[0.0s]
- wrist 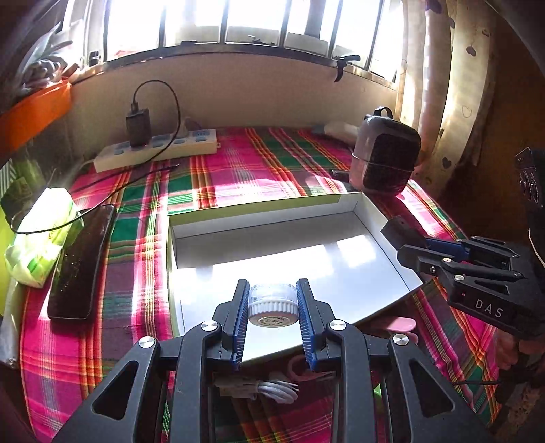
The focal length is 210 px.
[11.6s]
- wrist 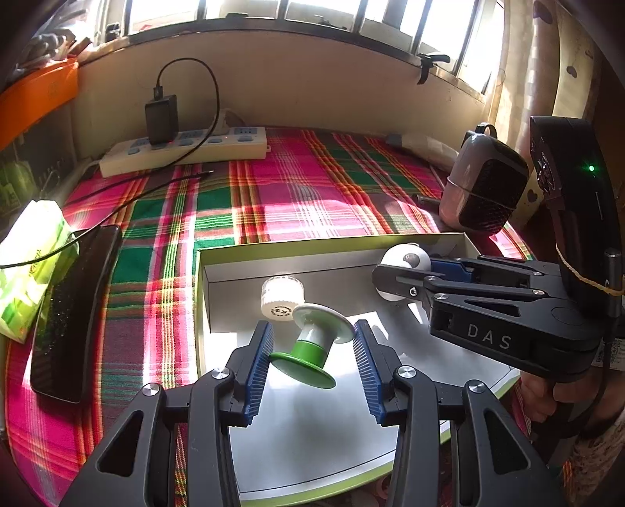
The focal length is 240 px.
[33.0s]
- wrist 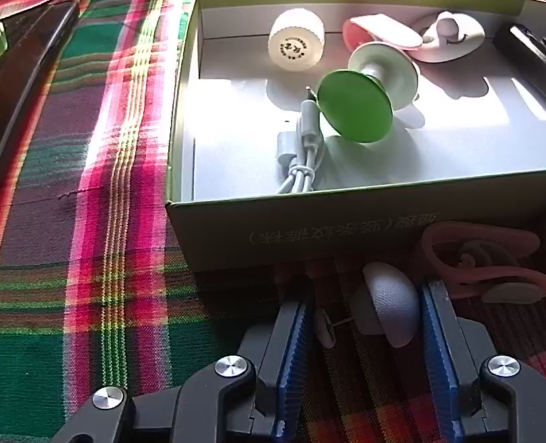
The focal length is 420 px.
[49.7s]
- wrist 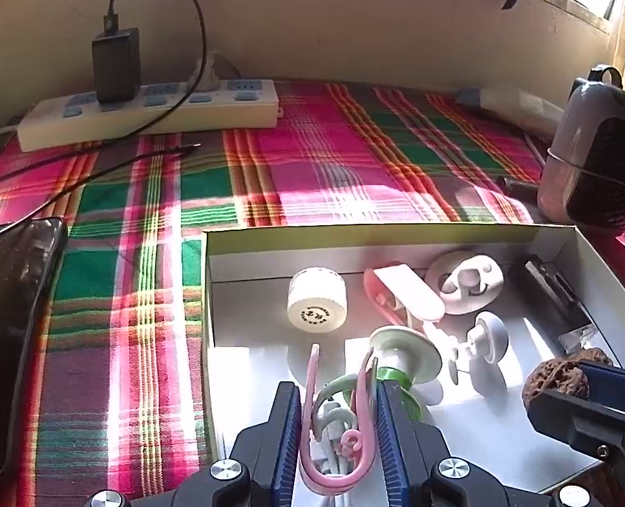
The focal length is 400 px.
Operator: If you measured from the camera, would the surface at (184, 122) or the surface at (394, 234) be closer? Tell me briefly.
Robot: Going with the surface at (394, 234).
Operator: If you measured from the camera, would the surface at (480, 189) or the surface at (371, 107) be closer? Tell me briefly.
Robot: The surface at (480, 189) is closer to the camera.
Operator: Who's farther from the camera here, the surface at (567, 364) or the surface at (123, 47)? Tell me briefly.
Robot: The more distant is the surface at (123, 47).
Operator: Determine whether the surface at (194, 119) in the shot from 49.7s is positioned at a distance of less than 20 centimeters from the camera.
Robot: no
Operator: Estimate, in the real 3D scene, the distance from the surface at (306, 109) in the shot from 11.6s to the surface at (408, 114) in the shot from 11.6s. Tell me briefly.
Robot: The distance is about 23.3 centimeters.
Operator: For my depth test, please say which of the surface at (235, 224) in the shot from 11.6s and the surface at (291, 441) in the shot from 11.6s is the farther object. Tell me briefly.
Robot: The surface at (235, 224) in the shot from 11.6s sits farther back.
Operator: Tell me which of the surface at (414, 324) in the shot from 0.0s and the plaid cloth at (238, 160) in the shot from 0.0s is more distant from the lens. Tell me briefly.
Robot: The plaid cloth at (238, 160) in the shot from 0.0s, it's more distant.
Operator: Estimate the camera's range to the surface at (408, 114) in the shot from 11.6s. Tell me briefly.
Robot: Looks like 42.9 centimeters.
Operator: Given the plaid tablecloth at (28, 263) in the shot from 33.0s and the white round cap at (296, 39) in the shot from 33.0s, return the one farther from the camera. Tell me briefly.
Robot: The white round cap, I'd say.
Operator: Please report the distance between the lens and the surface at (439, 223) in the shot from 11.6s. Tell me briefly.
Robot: Maybe 27.9 centimeters.
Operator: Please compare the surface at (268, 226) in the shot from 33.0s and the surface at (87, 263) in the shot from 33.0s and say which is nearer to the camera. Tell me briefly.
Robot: That would be the surface at (268, 226) in the shot from 33.0s.
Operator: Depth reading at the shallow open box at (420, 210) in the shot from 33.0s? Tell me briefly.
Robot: It's roughly 12.0 centimeters from the lens.
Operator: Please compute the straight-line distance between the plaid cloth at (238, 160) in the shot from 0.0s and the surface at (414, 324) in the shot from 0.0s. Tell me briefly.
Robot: It's about 34.7 centimeters.
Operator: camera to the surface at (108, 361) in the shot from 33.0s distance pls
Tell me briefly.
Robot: Looks like 12.2 centimeters.
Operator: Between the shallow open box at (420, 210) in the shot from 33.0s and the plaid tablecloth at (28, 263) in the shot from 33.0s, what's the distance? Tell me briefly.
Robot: Roughly 14.4 centimeters in a straight line.
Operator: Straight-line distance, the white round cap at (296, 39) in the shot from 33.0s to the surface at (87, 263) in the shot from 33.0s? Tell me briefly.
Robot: About 13.4 centimeters apart.
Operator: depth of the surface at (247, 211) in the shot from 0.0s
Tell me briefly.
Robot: About 22.4 centimeters from the camera.
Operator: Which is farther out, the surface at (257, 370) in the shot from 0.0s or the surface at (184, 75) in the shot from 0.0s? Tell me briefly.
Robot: My answer is the surface at (184, 75) in the shot from 0.0s.
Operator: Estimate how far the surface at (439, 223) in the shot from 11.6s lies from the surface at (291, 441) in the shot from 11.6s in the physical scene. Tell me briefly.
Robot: I get 29.0 centimeters.
